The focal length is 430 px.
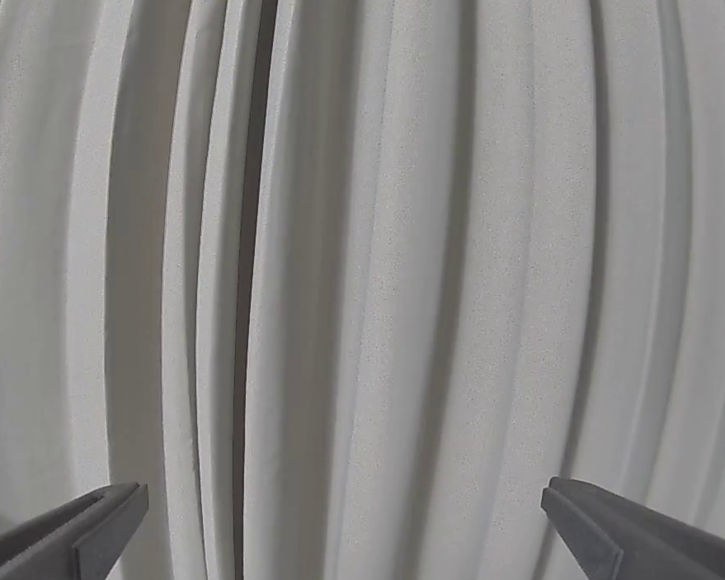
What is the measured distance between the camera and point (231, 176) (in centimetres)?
48.5

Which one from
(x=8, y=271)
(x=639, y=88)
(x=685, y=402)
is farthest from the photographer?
(x=685, y=402)

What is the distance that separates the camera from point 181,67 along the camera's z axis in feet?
1.649

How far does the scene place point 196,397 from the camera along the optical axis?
0.501m

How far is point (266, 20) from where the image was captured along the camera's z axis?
50.6cm

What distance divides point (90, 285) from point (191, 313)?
0.163 meters

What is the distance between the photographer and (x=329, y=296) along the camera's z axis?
23.04 inches

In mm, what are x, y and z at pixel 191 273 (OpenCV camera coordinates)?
(-206, -19, 491)

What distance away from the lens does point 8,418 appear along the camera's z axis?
1.658ft

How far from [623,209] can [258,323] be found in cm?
55.3

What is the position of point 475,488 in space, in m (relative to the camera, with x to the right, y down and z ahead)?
(0.179, 0.311, 0.625)

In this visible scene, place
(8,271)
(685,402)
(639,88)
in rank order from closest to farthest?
(8,271)
(639,88)
(685,402)

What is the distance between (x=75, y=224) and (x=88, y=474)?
14.94 inches

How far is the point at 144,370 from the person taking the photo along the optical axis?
55.7 cm

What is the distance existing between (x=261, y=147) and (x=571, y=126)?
0.425 metres

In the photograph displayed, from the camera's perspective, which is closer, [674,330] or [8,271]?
[8,271]

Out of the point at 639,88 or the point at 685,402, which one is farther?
the point at 685,402

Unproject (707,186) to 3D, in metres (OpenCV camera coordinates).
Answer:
(0.596, -0.173, 0.606)

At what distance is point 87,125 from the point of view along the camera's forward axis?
0.518 metres

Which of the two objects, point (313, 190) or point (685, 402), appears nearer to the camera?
point (313, 190)

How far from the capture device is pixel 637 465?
2.005ft

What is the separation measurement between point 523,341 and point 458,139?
0.985 ft

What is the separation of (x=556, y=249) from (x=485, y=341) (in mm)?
163
